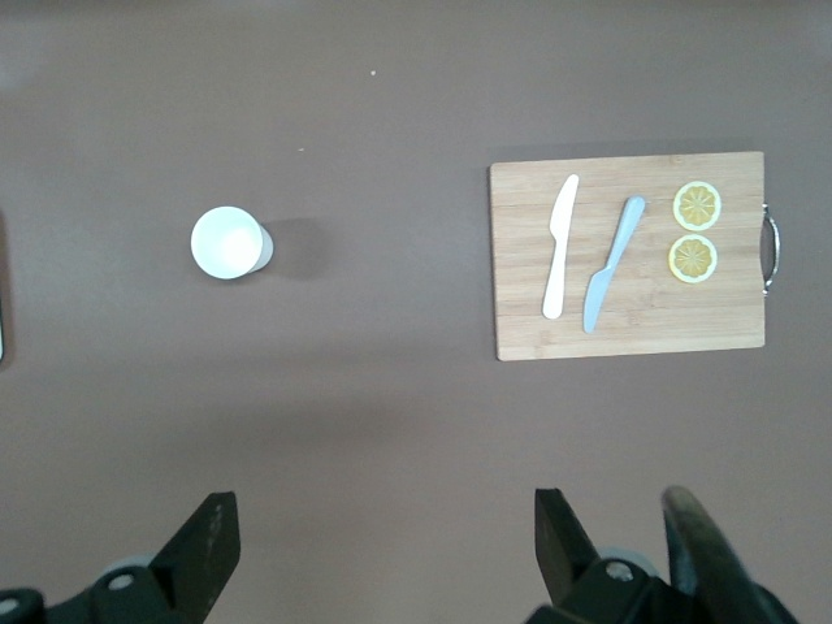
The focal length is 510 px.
### which is narrower irl: the wooden cutting board seen at <654, 312> or the cup?
the cup

### in the frame, does the wooden cutting board seen at <654, 312> sit left or right of the cup?
right

